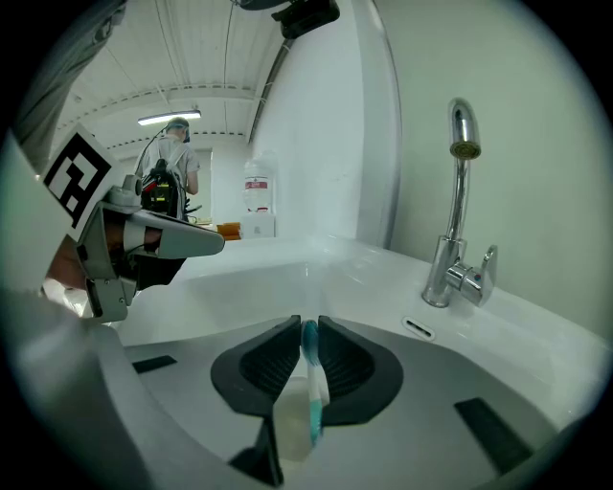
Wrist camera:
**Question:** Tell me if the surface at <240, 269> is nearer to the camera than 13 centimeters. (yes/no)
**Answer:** No

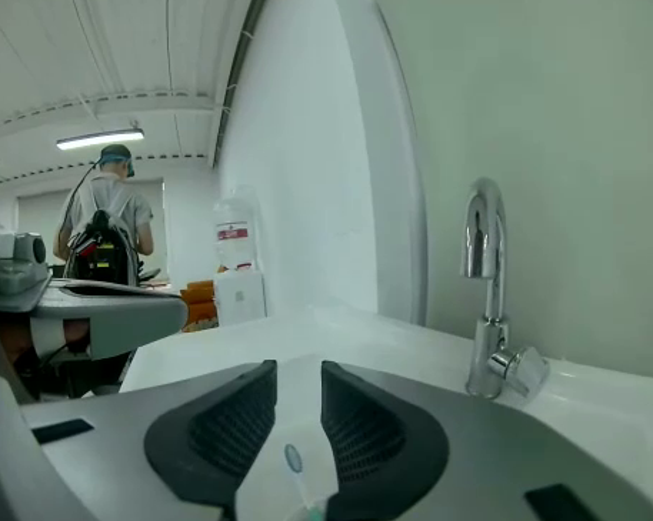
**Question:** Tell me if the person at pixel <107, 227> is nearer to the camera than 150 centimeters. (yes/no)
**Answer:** Yes

